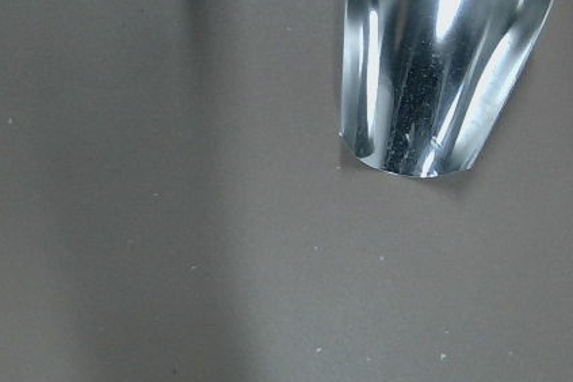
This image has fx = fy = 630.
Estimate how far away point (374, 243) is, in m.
0.337
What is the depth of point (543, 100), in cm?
33.3
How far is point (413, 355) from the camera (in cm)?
34.1
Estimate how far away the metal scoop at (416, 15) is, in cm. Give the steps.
Actual span ≈ 9.3 cm
Opposite edges: (347, 5), (538, 35)
Apparent span = √((538 - 347)² + (35 - 5)²) = 193 px
Depth = focal length × actual span / apparent span = 630 × 9.3 / 193 = 30.4 cm
